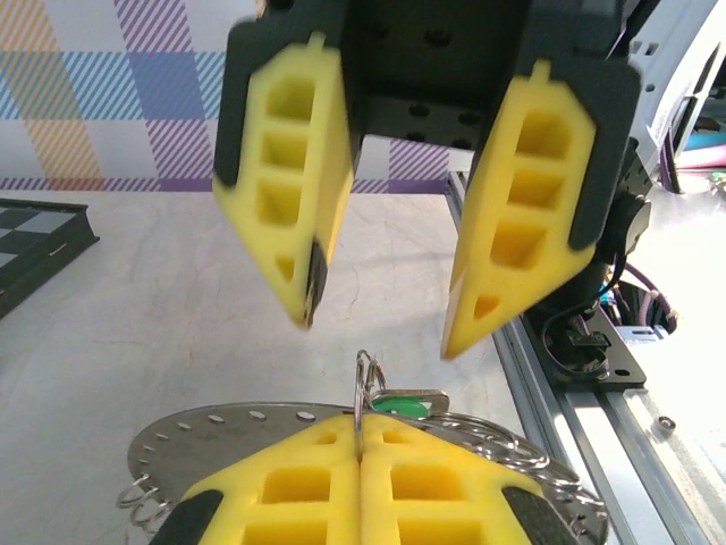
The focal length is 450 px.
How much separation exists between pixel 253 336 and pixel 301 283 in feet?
0.938

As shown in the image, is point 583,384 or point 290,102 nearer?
point 290,102

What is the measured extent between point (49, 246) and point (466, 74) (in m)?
0.452

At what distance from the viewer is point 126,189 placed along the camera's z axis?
2.274 ft

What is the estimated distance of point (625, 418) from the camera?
0.306m

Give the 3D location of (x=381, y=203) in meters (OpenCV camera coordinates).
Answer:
(0.033, -0.091, 0.581)

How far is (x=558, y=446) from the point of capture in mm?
287

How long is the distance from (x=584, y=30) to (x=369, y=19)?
0.167 feet

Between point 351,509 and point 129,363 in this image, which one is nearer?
point 351,509

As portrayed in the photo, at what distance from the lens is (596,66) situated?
0.090m

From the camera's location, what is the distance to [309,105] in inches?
4.16

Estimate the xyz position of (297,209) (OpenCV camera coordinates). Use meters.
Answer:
(-0.014, -0.016, 0.107)

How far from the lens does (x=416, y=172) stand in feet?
2.198

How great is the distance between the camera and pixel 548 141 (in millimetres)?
98

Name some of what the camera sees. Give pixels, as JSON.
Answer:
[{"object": "keyring", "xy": [221, 428]}]

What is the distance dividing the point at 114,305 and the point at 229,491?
39.6 cm

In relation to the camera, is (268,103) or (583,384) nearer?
(268,103)

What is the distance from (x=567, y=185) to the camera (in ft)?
0.303
